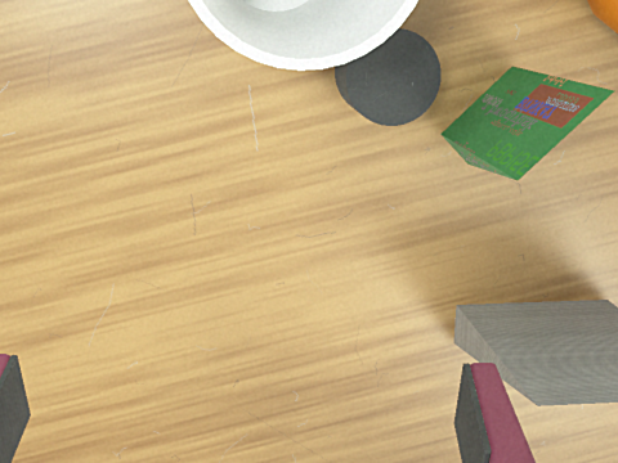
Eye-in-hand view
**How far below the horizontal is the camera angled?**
72°.

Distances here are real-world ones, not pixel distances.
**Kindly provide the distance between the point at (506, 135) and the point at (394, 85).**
1.9 inches.

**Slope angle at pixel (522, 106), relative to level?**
90°.

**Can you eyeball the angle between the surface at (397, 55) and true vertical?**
90°.

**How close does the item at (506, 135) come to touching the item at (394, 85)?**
0.8 inches.

